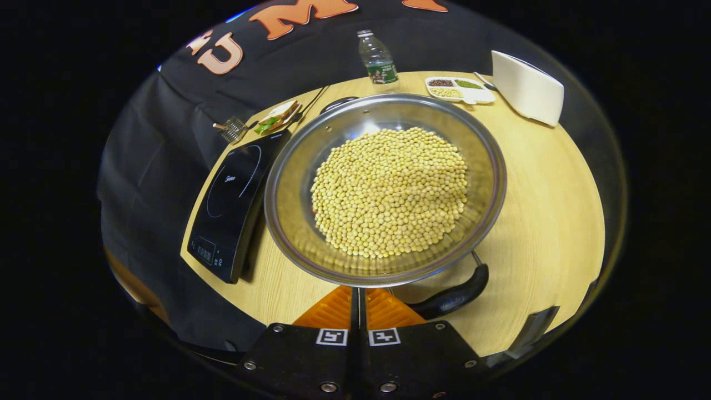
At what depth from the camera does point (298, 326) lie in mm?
72

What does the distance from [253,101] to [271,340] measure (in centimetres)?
93.0

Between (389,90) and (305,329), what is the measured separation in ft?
1.408

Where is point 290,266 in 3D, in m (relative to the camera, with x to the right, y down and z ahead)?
(-0.086, 0.078, 0.239)

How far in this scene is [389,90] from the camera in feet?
0.947

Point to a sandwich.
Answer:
(275, 115)

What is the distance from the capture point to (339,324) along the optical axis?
0.085 metres

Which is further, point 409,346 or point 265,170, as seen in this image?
point 265,170

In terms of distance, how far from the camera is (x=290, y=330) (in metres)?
0.068

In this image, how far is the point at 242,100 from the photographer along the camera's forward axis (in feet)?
1.812

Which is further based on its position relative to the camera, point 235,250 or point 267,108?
point 267,108

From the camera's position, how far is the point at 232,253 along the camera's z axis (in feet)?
0.782

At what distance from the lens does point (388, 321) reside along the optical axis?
85 mm

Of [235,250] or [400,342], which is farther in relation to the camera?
[235,250]

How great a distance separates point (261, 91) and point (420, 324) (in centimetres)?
92.7

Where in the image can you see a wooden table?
(544, 222)

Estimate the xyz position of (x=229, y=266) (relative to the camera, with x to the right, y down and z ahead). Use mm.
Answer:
(-195, 89, 232)

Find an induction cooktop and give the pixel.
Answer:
(228,200)

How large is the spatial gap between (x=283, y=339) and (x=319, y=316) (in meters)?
0.033

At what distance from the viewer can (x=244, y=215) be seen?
258mm
